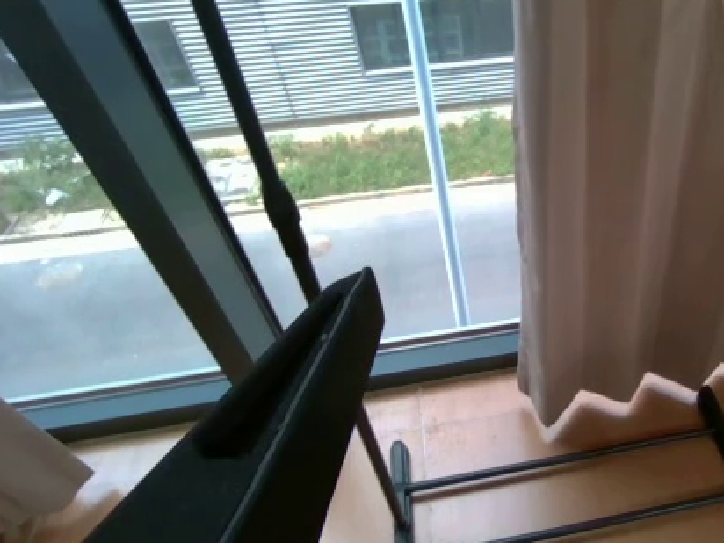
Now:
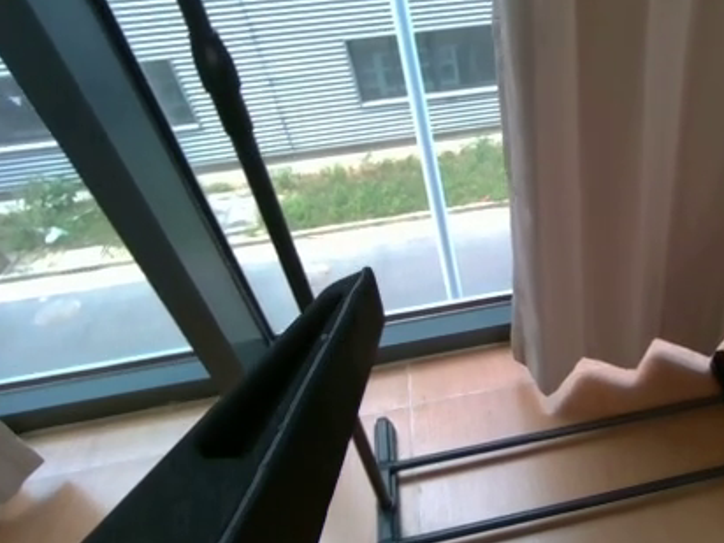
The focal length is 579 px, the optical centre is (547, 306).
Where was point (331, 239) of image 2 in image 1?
[332, 210]
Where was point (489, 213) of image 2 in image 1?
[490, 188]
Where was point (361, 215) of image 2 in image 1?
[362, 186]
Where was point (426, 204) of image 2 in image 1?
[428, 178]
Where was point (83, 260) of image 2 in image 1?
[84, 224]
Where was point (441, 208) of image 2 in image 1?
[444, 186]
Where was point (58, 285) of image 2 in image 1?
[60, 248]
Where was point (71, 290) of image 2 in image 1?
[79, 257]
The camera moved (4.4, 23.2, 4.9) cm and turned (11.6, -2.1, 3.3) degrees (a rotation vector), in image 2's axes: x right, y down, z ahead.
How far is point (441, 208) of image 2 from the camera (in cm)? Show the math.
Match in image 1: (444, 186)
Lens distortion: small
Corrected for the turn = (444, 186) rotated by (-11.6, 2.1, -3.3) degrees = (464, 311)
Disparity in y = 311 − 208 = 103 px
Pixels from centre = 311 − 306 = 5 px
Depth = (focal length × move down − pixels from centre × move ahead) ÷ disparity = (579 × 23.2 − 5 × 4.9) ÷ 103 = (13432.8 − 24.5) ÷ 103 = 13408.3 ÷ 103 = 130.2 cm
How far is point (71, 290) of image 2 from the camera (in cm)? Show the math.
Match in image 1: (79, 257)
Lens distortion: small
Corrected for the turn = (79, 257) rotated by (-11.6, 2.1, -3.3) degrees = (111, 400)
Disparity in y = 400 − 290 = 110 px
Pixels from centre = 400 − 306 = 94 px
Depth = (focal length × move down − pixels from centre × move ahead) ÷ disparity = (579 × 23.2 − 94 × 4.9) ÷ 110 = (13432.8 − 460.6) ÷ 110 = 12972.2 ÷ 110 = 117.9 cm
